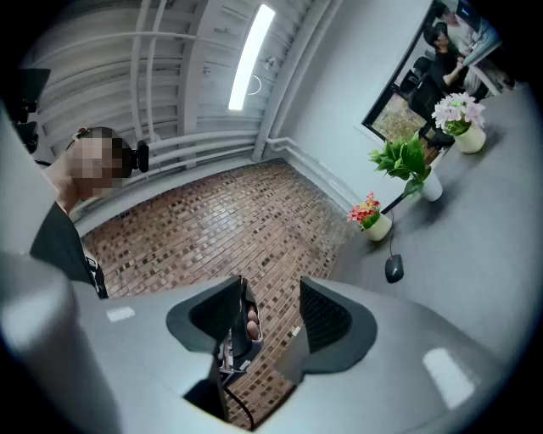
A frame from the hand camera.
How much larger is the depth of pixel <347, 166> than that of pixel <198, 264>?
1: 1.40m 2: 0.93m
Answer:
2
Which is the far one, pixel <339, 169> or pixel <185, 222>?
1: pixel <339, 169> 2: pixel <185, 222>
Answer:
1
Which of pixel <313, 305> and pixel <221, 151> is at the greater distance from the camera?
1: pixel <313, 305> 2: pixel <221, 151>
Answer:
2
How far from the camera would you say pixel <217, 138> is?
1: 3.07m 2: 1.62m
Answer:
2
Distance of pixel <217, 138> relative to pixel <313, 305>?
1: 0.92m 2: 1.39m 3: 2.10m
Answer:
3
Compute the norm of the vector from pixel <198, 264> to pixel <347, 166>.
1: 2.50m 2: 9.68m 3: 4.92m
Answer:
1
